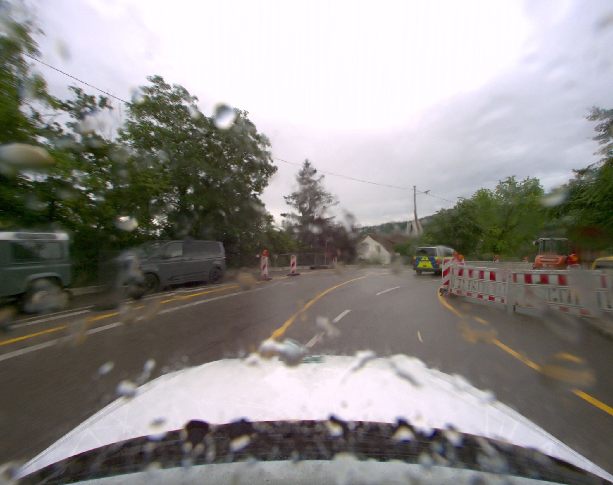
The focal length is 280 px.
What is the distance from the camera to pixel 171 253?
1157cm

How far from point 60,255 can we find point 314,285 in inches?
339

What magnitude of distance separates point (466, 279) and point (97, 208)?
15180 mm

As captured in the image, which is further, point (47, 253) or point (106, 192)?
point (106, 192)

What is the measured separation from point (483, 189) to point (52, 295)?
51525 millimetres

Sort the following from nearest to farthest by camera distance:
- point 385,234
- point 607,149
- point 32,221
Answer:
point 607,149 → point 32,221 → point 385,234

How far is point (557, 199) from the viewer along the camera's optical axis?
40.4 feet

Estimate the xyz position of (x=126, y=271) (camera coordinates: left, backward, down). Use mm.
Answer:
(5915, -9087, 935)

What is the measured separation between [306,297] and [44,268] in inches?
278

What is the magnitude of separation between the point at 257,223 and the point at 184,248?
8807 millimetres

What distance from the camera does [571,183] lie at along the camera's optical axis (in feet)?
38.7

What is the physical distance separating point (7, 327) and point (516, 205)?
179 ft

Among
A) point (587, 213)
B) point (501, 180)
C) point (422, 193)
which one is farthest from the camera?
point (501, 180)

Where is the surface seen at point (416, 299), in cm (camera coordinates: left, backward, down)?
(-348, -910, 179)

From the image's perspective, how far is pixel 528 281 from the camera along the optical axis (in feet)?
24.6

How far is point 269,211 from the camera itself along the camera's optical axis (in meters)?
23.6

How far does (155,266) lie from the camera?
9782 millimetres

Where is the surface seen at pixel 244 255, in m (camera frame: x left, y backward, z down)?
(4.53, -20.52, 0.92)

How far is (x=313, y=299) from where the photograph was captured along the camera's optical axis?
29.5 feet

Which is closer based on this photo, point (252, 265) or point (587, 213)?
point (587, 213)

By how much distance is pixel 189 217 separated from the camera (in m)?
15.8

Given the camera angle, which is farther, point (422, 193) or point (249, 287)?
point (422, 193)

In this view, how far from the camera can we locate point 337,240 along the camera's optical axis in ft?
91.0
